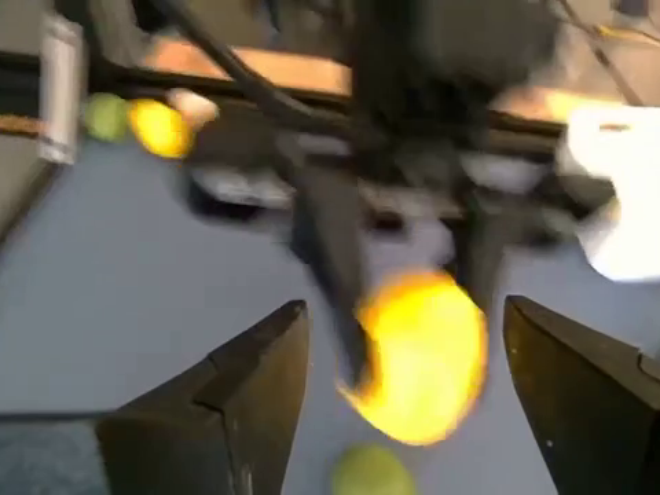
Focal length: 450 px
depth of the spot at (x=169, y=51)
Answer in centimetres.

Approx. 63.7 cm.

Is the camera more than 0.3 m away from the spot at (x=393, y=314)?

Nope.

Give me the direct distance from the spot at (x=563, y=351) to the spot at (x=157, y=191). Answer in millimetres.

Approx. 467 mm.

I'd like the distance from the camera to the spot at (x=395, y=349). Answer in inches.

Approx. 5.4 in.

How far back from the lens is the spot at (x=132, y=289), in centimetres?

Approx. 40.2 cm.

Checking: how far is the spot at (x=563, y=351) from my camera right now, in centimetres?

Approx. 7.6 cm.

